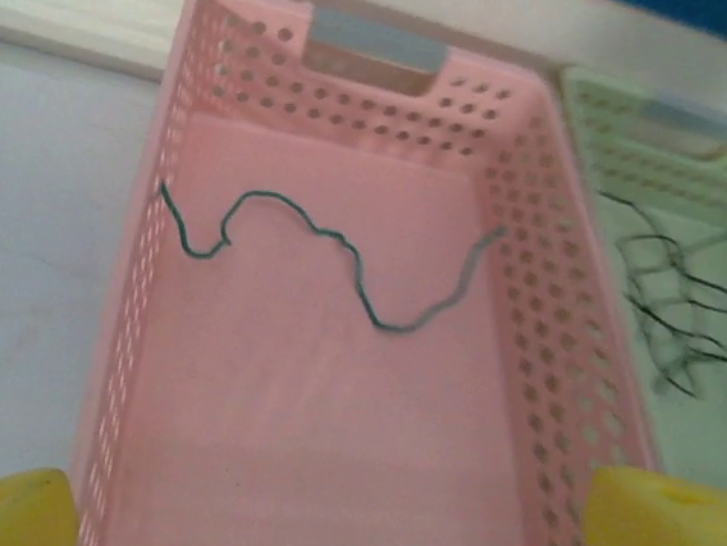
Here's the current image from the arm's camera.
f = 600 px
Question: From where this photo was taken, how far away is the spot at (480, 339) in inches?
Answer: 13.4

Question: Depth to the pink basket at (525, 290), please. I need it in inches.
Answer: 13.1

Question: The spot at (599, 296) — depth in inches?
Answer: 11.1

Question: distance camera the spot at (454, 400)
I need it in inches.
Answer: 12.4

Question: Please report how much more distance separates the camera from the spot at (218, 95) than from the spot at (34, 403). I need it in inches.
Answer: 4.1

Question: Work out how far the spot at (134, 167) is from the camera's viewpoint. I need it in inches.
Answer: 12.8

Question: Does the spot at (393, 258) lie beyond 6 in of the camera? (yes/no)
Answer: yes

Question: Measure the pink basket at (525, 290) to the spot at (393, 258), straight line. I need it in inches.
Answer: 2.9

